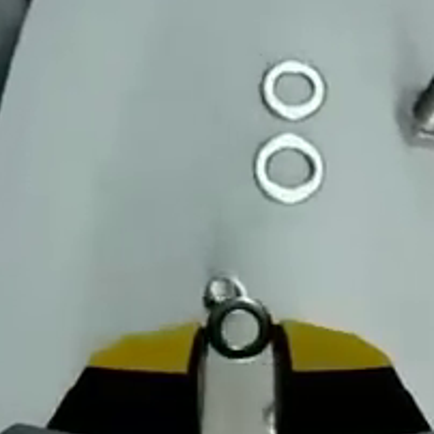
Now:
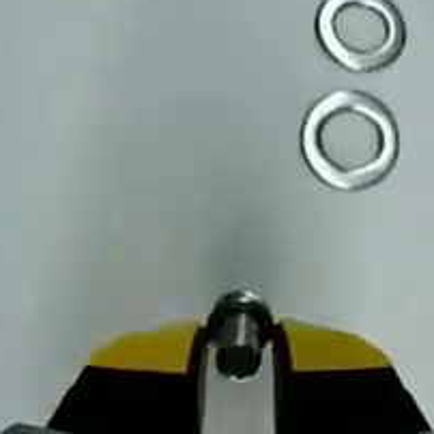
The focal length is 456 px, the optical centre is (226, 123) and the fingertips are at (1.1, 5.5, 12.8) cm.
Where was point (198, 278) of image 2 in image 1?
[186, 277]
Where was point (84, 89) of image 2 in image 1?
[94, 148]
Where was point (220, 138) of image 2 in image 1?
[196, 175]
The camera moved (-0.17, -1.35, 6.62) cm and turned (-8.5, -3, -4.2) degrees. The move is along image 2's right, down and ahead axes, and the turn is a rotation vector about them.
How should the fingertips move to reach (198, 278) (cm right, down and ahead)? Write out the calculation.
Match in image 1: (186, 277)
Lens distortion: small
Corrected for the turn = (186, 277) rotated by (8.5, 3, 4.2) degrees = (203, 202)
Parallax in y = 202 - 278 = -76 px
Pixels from centre = 202 - 123 = 79 px
Depth = (focal length * move down - pixels from centre * move ahead) / parallax = (456 * (-1.35) - 79 * 6.62) / (-76) = (-615.6 - 522.98) / (-76) = -1138.58 / (-76) = 15.0 cm
Right of the camera ~ -1.0 cm
Down from the camera ~ 5.3 cm
Offset = (right, down, depth) - fingertips = (-1.0, 5.3, 15.0) - (1.1, 5.5, 12.8) = (-2.1, -0.2, 2.2) cm
Between the fingers? no
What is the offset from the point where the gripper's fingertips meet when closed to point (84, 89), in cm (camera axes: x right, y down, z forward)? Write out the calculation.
Match in image 1: (94, 148)
Lens distortion: small
Corrected for the turn = (94, 148) rotated by (8.5, 3, 4.2) degrees = (120, 72)
Parallax in x = 120 - 84 = 36 px
Pixels from centre = 120 - 226 = -106 px
Depth = (focal length * move right - pixels from centre * move ahead) / parallax = (456 * (-0.17) - (-106) * 6.62) / 36 = (-77.52 - (-701.72)) / 36 = 624.2 / 36 = 17.3 cm
Right of the camera ~ -5.6 cm
Down from the camera ~ -1.4 cm
Offset = (right, down, depth) - fingertips = (-5.6, -1.4, 17.3) - (1.1, 5.5, 12.8) = (-6.7, -6.9, 4.5) cm
Between the fingers? no
